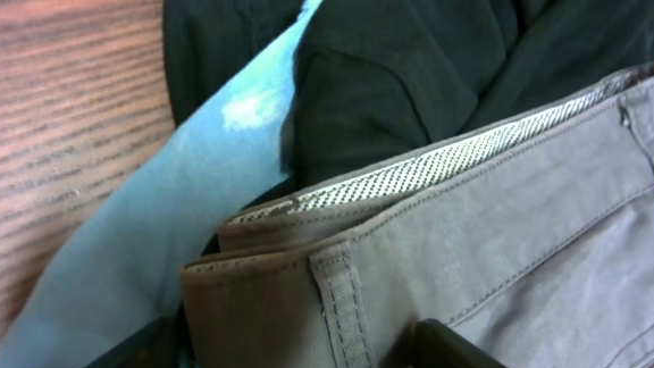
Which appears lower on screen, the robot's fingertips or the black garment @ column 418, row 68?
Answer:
In the image, the robot's fingertips appear lower than the black garment @ column 418, row 68.
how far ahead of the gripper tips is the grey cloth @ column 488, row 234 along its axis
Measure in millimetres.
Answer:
That'd be 29 mm.
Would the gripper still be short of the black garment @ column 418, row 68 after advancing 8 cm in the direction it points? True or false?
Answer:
false
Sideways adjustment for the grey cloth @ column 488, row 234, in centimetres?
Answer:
Around 6.1 cm to the right.
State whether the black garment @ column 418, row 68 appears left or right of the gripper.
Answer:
Right!
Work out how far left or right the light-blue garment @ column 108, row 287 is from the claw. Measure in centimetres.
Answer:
About 4.7 cm to the left.
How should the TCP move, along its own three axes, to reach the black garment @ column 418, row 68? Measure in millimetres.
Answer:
Go 41 mm to the right, 61 mm up and 60 mm forward.
